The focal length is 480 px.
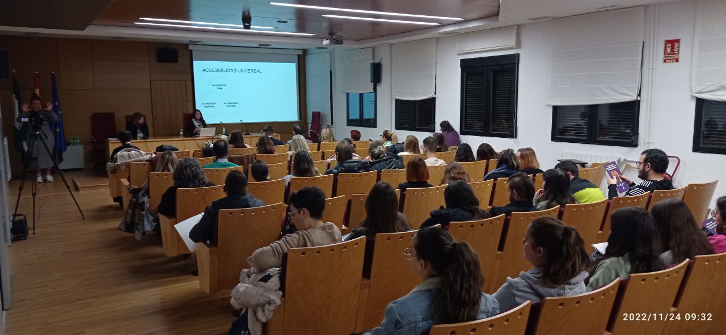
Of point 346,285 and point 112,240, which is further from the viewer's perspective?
point 112,240

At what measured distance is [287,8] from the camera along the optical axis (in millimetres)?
7430

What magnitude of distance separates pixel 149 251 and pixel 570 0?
5995mm

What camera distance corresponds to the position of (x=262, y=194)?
15.0 ft

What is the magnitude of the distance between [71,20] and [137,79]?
23.6 feet

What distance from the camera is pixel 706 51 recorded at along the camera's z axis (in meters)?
6.06

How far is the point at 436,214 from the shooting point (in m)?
3.28

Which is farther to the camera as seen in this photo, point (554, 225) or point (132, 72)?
point (132, 72)

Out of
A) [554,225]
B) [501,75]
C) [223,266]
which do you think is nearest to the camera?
[554,225]

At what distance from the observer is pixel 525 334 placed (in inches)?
77.2

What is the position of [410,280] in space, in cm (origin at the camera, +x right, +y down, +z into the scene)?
(31, 73, 312)

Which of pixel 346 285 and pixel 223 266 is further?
pixel 223 266

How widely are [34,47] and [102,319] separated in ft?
33.4

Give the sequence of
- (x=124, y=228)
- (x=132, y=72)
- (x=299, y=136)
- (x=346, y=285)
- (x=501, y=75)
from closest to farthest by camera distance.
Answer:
(x=346, y=285)
(x=124, y=228)
(x=299, y=136)
(x=501, y=75)
(x=132, y=72)

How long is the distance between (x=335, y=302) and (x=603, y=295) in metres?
1.43

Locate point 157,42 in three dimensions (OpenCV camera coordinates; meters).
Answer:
(-5.38, -3.28, 12.65)

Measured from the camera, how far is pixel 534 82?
8500 mm

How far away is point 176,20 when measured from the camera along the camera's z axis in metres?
8.71

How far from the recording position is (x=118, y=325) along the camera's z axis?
3.52 meters

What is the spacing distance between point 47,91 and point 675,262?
1275 cm

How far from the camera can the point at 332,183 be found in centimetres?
491

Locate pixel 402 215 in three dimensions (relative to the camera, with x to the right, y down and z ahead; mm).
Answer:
(250, 302, 3066)

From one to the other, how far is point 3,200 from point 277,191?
7.93 feet
